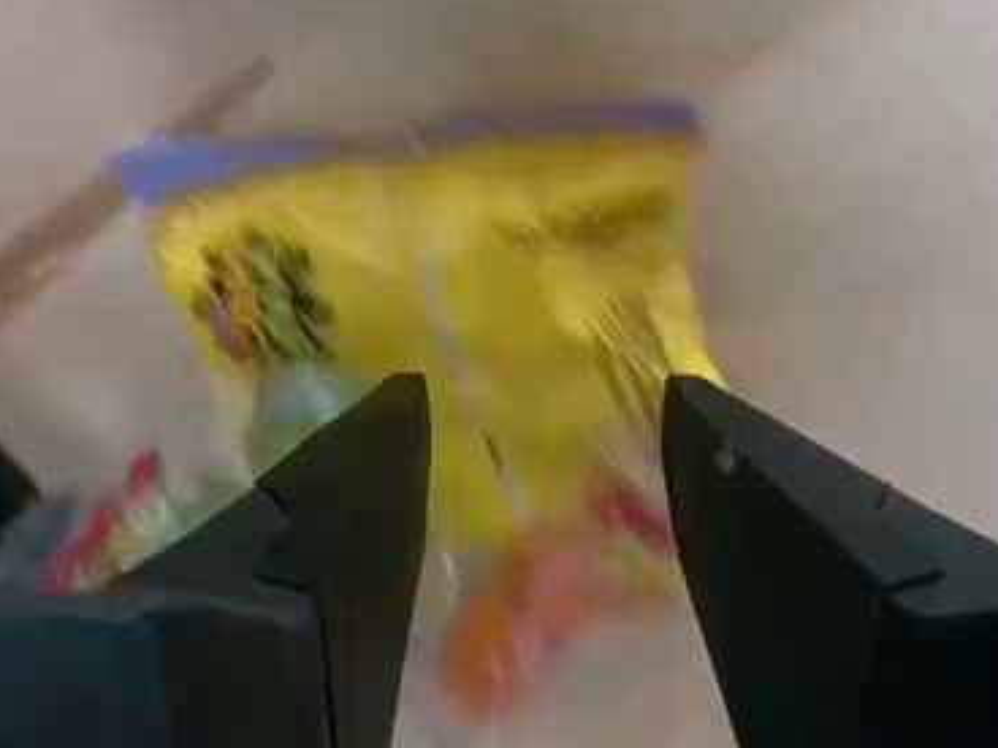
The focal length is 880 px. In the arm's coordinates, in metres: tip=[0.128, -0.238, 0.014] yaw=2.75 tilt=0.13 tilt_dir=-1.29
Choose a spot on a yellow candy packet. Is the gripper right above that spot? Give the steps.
Yellow candy packet: at (446, 318)
Spot straight below the gripper: (555, 374)
Error right in the picture ≈ -0.015 m
Error up in the picture ≈ 0.008 m
Picture right, in the arm's axes = (cos(yaw), sin(yaw)) = (cos(2.75), sin(2.75)) = (-0.924, 0.382)
Picture up, in the arm's axes = (-sin(yaw), cos(yaw)) = (-0.382, -0.924)
Move = error right · picture right + error up · picture up = -0.015 · (-0.924, 0.382) + 0.008 · (-0.382, -0.924) = (0.011, -0.013) m
New position = tip + move = (0.128, -0.238) + (0.011, -0.013) = (0.139, -0.251) m
Distance to move = √(0.011² + (-0.013)²) = 0.017 m
Lined up (within 0.02 m)? 0.017 < 0.02, so yes
